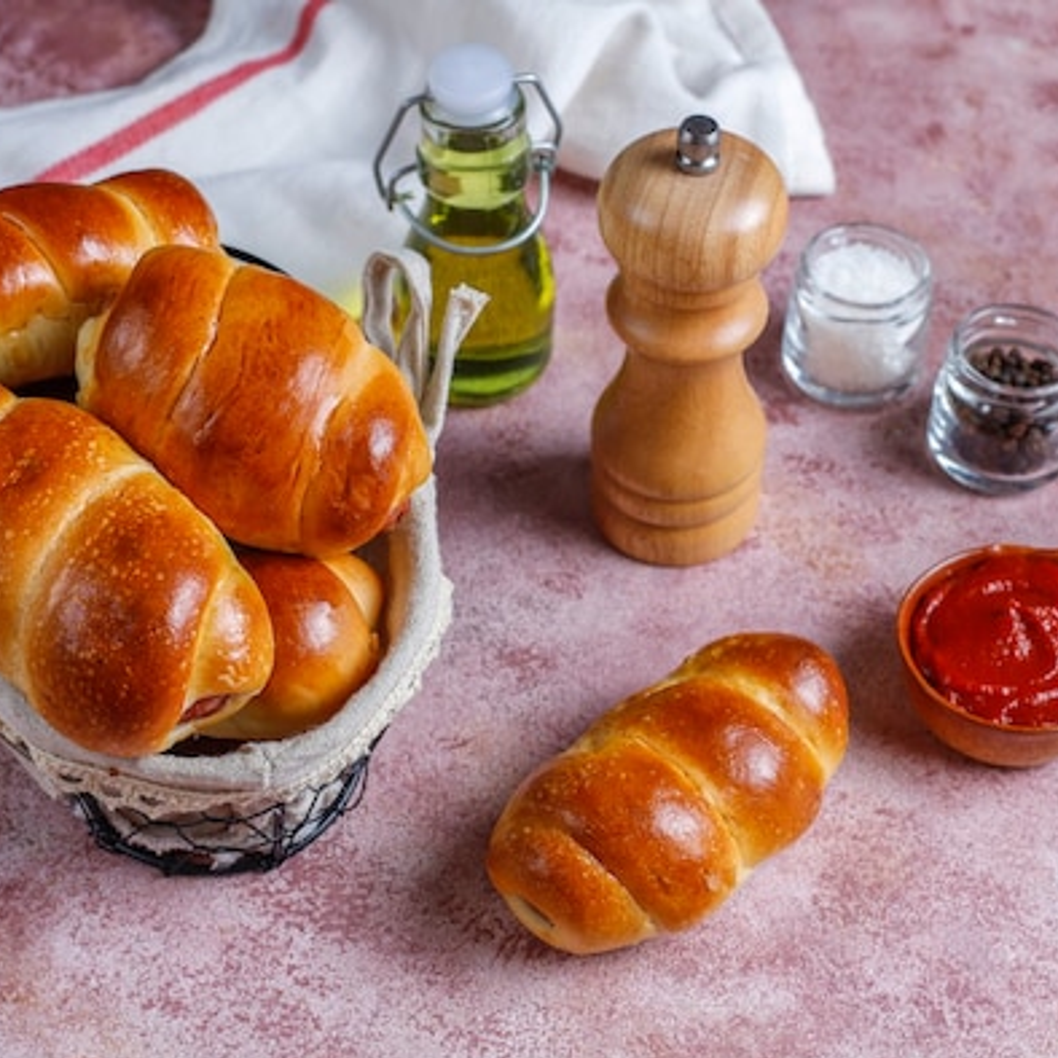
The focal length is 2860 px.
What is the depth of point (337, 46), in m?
1.112
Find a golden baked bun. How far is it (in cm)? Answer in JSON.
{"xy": [73, 570], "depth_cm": 78.9}
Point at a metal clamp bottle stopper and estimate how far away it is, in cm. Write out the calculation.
Location: (533, 162)
Opposite edges: (379, 191), (554, 159)
Apparent span = sqrt((554 - 379)^2 + (191 - 159)^2) = 178 px
Actual span: about 6.1 cm
Distance from the camera = focal length * actual span / apparent span = 2860 * 6.1 / 178 = 98.0 cm
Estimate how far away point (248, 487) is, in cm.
82.4
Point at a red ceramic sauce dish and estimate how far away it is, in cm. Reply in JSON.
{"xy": [1027, 640], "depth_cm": 90.4}
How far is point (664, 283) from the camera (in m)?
0.881
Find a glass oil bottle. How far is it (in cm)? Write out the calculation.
Location: (482, 216)
Opposite edges: (463, 44), (506, 398)
Apparent span = sqrt((506 - 463)^2 + (398 - 44)^2) = 357 px
Actual span: about 12.1 cm
Distance from the camera = focal length * actual span / apparent span = 2860 * 12.1 / 357 = 96.9 cm
